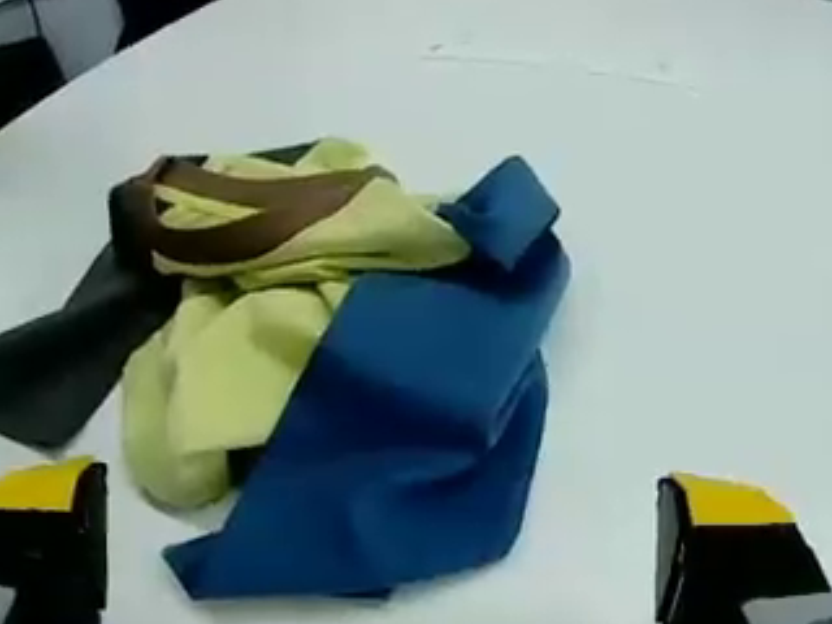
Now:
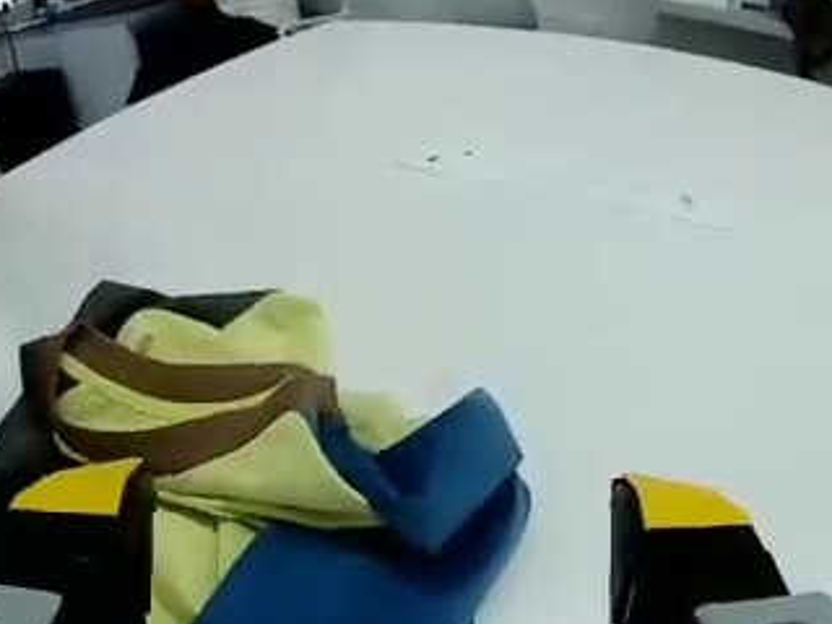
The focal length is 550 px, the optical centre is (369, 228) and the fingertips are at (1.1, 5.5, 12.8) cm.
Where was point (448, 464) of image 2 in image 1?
[508, 198]
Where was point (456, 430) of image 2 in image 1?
[507, 181]
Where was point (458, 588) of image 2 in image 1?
[529, 307]
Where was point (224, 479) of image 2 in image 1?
[324, 238]
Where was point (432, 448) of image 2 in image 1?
[494, 189]
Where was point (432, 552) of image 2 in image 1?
[508, 269]
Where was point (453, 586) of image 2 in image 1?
[526, 302]
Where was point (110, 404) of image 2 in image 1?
[206, 215]
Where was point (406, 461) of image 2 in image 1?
[477, 197]
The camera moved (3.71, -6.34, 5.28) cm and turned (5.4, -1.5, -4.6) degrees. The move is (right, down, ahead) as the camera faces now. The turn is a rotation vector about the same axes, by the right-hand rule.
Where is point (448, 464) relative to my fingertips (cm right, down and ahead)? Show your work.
In image 1: (508, 198)
Lens distortion: too large to triangulate
Depth by eye ≈ 16.6 cm
Right of the camera ≈ 2.6 cm
Down from the camera ≈ 7.7 cm
Offset = (right, down, depth) - fingertips = (2.6, 7.7, 16.6) - (1.1, 5.5, 12.8) = (1.5, 2.2, 3.8) cm
Between the fingers? no
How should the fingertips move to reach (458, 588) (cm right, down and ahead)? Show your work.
In image 1: (529, 307)
Lens distortion: too large to triangulate
Depth by eye ≈ 15.2 cm
Right of the camera ≈ 3.0 cm
Down from the camera ≈ 12.0 cm
Offset = (right, down, depth) - fingertips = (3.0, 12.0, 15.2) - (1.1, 5.5, 12.8) = (1.9, 6.5, 2.4) cm
Between the fingers? no
